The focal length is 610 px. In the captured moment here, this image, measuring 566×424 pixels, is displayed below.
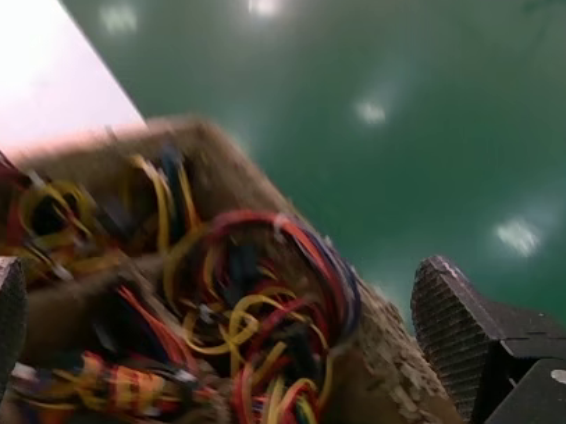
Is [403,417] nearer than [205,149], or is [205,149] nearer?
[403,417]

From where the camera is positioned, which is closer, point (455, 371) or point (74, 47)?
point (455, 371)

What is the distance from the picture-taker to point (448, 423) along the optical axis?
30.6 centimetres

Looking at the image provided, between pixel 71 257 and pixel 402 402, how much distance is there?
18.7 centimetres

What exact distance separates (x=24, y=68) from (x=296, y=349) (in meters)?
0.632

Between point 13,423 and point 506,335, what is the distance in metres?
0.205

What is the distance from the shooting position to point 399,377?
0.320 metres

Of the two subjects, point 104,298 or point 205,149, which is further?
point 205,149

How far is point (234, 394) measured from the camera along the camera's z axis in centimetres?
28.7

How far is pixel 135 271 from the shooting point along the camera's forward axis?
1.045 ft

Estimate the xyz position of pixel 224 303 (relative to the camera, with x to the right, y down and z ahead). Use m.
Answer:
(-0.033, 0.050, 0.330)

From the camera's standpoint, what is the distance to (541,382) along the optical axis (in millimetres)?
104

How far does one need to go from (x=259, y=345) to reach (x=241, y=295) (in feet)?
0.116

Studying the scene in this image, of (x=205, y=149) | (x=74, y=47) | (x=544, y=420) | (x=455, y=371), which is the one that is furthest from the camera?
(x=74, y=47)

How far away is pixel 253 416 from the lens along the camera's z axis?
28.1cm

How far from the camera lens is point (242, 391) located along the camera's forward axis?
28.6 centimetres

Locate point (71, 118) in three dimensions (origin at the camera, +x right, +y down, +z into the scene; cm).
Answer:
(-26.2, -11.7, 72.7)

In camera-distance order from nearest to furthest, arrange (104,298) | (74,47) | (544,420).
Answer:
(544,420), (104,298), (74,47)

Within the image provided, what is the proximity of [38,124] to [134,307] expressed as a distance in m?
0.481

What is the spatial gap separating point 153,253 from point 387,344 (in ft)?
0.441

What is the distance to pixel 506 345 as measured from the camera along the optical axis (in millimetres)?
118

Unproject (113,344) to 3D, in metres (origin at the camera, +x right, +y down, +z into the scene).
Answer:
(-0.085, 0.066, 0.293)

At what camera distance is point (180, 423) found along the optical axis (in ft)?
0.890
